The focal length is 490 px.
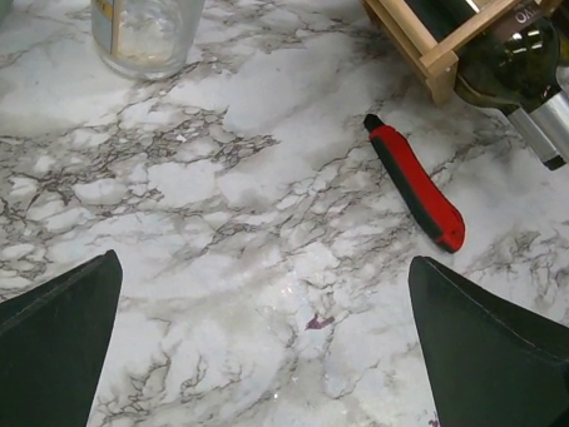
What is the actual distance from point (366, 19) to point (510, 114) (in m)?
0.200

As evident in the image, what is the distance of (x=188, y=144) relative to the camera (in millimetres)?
433

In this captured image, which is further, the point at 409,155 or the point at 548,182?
the point at 548,182

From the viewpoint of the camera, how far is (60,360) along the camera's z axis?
0.110 meters

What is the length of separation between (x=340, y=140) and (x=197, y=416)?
282mm

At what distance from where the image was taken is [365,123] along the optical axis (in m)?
0.503

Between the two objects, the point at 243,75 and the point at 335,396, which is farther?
the point at 243,75

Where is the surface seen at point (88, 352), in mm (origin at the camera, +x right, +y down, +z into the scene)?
(-50, 35, 125)

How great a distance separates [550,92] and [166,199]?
1.020ft

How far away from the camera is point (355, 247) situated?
0.454m

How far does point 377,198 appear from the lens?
0.481 metres

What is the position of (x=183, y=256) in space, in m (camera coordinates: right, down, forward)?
(-0.081, 0.034, 0.398)

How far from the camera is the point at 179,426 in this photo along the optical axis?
1.167ft

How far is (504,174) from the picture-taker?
0.549 m

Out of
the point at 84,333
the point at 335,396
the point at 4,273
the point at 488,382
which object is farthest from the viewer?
the point at 335,396

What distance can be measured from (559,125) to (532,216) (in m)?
0.203

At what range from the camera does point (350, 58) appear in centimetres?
53.1

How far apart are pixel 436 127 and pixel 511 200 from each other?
0.382ft

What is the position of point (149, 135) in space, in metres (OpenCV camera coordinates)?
(-0.116, -0.067, 0.423)

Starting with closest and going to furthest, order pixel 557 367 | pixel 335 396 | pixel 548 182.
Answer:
pixel 557 367 → pixel 335 396 → pixel 548 182

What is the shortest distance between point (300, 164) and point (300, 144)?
21mm

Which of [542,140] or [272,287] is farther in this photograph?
[542,140]

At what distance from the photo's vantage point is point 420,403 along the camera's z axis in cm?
42.4
